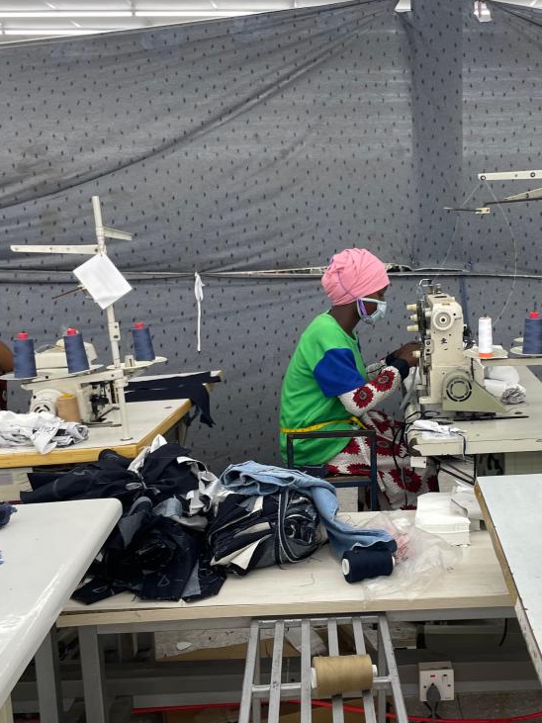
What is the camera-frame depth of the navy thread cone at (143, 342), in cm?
395.5
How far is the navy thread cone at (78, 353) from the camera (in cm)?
331.8
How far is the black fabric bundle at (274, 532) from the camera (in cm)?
204.9
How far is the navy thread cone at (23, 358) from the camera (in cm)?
326.4
